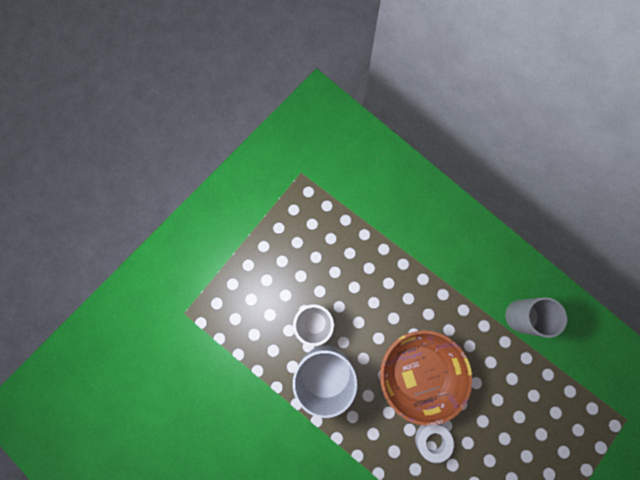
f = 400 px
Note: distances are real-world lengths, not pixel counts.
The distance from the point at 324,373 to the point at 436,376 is 19 cm.
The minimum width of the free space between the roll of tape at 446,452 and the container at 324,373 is 14 cm.
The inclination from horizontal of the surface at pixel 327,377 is 0°.
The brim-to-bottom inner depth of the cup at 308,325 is 8 cm.
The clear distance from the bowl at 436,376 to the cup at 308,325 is 9 cm.
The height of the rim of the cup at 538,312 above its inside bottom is 8 cm.
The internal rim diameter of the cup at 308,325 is 6 cm.
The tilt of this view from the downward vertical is 10°.
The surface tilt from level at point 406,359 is 1°.
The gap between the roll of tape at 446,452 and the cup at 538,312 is 20 cm.
